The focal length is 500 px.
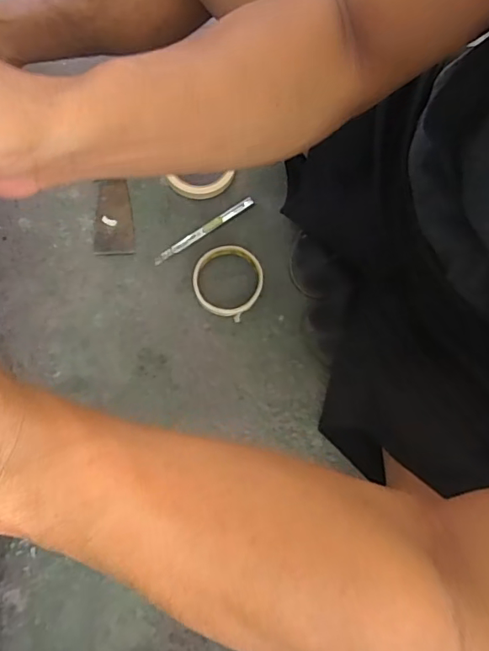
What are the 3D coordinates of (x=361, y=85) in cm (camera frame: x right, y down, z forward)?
(7.5, -15.4, 30.3)

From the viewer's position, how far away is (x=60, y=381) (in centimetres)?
59.2

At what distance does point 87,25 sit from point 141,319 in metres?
0.36

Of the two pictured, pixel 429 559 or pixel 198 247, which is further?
pixel 198 247

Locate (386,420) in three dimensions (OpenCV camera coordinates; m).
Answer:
(0.138, 0.089, 0.532)

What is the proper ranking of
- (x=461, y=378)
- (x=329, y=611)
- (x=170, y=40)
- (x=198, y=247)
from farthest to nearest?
1. (x=198, y=247)
2. (x=170, y=40)
3. (x=461, y=378)
4. (x=329, y=611)

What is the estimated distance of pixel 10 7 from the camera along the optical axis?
0.54 meters

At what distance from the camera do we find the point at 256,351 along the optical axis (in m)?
0.62

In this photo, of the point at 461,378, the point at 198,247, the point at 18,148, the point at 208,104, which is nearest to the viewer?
the point at 18,148

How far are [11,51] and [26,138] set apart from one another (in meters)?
0.50

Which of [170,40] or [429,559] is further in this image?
[170,40]

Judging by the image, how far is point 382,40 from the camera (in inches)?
10.82

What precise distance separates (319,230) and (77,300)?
0.31 meters

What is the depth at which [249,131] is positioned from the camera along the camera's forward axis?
279mm

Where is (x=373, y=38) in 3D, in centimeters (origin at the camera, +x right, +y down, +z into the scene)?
(7.6, -16.9, 27.4)

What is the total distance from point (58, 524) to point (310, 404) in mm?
414

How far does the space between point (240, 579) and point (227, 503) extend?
0.03 m

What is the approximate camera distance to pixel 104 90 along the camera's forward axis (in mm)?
211

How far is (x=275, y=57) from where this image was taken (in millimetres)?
262

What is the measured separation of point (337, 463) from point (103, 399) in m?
0.27

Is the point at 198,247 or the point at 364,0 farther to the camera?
the point at 198,247

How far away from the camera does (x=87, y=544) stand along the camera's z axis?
0.23m

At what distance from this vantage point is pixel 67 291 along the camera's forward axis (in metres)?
0.60
